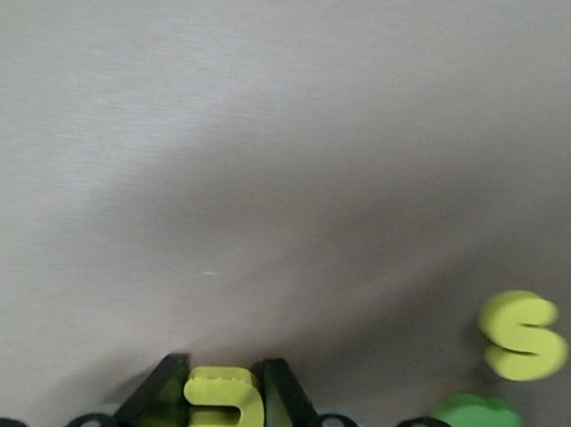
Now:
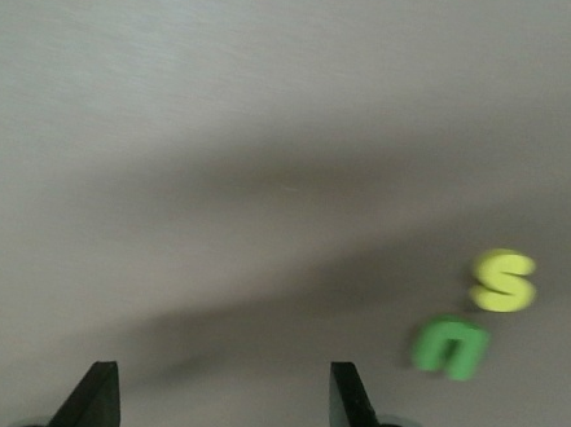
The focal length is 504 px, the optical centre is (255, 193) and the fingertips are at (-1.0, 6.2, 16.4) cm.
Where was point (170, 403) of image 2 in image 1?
out of view
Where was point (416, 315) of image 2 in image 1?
[418, 402]
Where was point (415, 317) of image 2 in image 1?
[419, 406]
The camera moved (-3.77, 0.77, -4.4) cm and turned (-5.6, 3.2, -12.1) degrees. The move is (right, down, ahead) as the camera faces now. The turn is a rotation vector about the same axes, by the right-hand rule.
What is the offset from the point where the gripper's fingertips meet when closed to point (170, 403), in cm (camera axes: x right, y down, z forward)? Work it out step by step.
In image 1: out of view, so can't triangulate
Depth by eye ≈ 21.3 cm
Right of the camera = (x − centre x) × depth ÷ focal length = (170 − 255) × 21.3 ÷ 504 = -3.6 cm
Down from the camera = (y − centre y) × depth ÷ focal length = (403 − 193) × 21.3 ÷ 504 = 8.9 cm
Offset = (right, down, depth) − fingertips = (-3.6, 8.9, 21.3) − (-1.0, 6.2, 16.4) = (-2.6, 2.7, 4.9) cm
Is that point where the fingertips would close? no
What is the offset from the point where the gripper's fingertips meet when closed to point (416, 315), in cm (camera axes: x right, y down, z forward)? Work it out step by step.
In image 1: (418, 402)
Lens distortion: small
Corrected for the turn = (418, 402) rotated by (5.6, -3.2, 12.1) degrees = (343, 369)
Parallax in x = 343 − 416 = -73 px
Pixels from centre = 343 − 255 = 88 px
Depth = (focal length × move right − pixels from centre × move ahead) ÷ parallax = (504 × (-3.77) − 88 × (-4.4)) ÷ (-73) = (-1900.08 − (-387.2)) ÷ (-73) = -1512.88 ÷ (-73) = 20.7 cm
Right of the camera = (x − centre x) × depth ÷ focal length = (416 − 255) × 20.7 ÷ 504 = 6.6 cm
Down from the camera = (y − centre y) × depth ÷ focal length = (315 − 193) × 20.7 ÷ 504 = 5.0 cm
Offset = (right, down, depth) − fingertips = (6.6, 5.0, 20.7) − (-1.0, 6.2, 16.4) = (7.6, -1.2, 4.3) cm
Is that point where the fingertips would close? no
